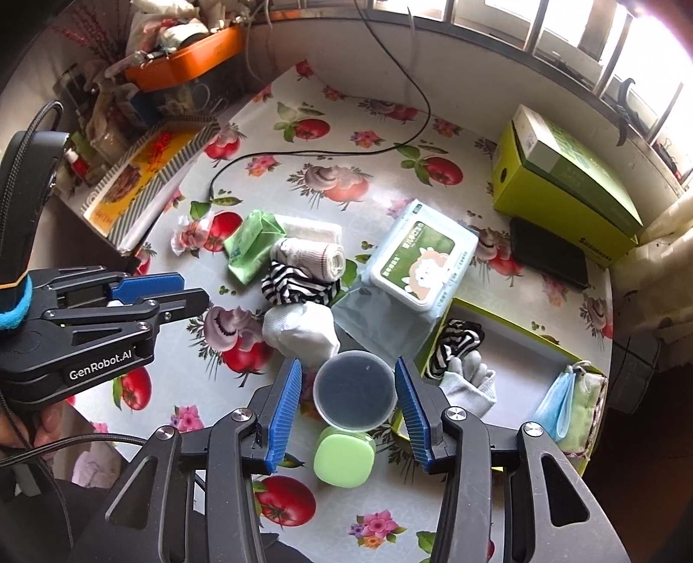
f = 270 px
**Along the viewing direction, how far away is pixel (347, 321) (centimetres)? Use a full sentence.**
Seen from the camera, pixel (347, 321) lies at a depth of 26.5cm.

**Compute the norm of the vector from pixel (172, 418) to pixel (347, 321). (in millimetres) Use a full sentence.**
Going straight from pixel (172, 418) to pixel (347, 321) covers 251mm.

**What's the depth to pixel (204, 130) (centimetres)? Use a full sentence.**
Measured from the camera, pixel (204, 130) is 40.8cm away.

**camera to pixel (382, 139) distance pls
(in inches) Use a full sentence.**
The camera is separated from pixel (382, 139) by 16.1in.

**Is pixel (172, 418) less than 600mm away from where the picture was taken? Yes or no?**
Yes

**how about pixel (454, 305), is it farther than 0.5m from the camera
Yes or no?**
No

